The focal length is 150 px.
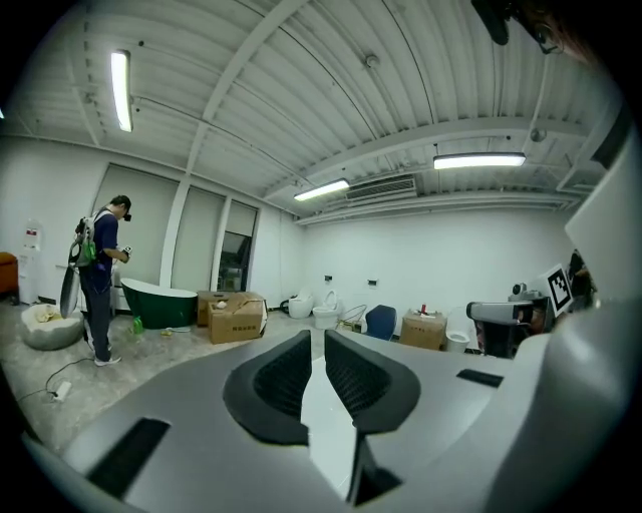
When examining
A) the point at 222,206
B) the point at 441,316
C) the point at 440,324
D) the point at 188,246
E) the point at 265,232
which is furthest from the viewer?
the point at 265,232

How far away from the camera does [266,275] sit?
11.377ft

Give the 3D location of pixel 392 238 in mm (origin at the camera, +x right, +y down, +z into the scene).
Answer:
(1499, -384, 2747)

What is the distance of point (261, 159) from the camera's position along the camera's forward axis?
2.078 m

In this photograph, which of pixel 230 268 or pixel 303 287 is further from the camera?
pixel 303 287

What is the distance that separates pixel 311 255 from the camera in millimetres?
4022

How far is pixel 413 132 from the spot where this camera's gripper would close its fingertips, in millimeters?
2071

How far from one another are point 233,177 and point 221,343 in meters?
2.877

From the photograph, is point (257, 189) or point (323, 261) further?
point (323, 261)

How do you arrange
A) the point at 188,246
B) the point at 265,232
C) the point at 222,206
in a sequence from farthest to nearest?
the point at 265,232, the point at 222,206, the point at 188,246

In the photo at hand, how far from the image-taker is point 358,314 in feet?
9.789

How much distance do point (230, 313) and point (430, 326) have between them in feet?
8.683

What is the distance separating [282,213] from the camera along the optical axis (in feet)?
12.407

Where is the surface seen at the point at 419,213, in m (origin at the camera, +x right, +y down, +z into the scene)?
(1.937, -0.836, 2.432)

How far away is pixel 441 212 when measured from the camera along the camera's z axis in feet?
7.202

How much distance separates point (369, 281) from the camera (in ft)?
9.654

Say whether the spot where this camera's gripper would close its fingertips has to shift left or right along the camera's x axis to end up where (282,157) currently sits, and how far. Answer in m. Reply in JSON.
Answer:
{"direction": "left", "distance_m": 0.520}

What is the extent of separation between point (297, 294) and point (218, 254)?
2.330 meters

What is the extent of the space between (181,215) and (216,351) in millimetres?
2318

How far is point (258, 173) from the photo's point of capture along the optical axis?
2450 mm

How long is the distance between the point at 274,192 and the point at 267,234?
1.061m

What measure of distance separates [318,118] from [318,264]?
3.038 meters

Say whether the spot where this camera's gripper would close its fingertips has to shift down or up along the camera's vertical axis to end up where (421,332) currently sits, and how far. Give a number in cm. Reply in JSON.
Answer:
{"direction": "down", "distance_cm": 90.9}

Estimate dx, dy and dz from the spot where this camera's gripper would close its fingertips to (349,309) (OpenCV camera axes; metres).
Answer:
(0.720, 1.046, 3.022)

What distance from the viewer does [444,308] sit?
2000 mm

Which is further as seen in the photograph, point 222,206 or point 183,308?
point 222,206

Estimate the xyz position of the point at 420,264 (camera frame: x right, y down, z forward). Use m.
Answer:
(1.867, 0.098, 2.372)
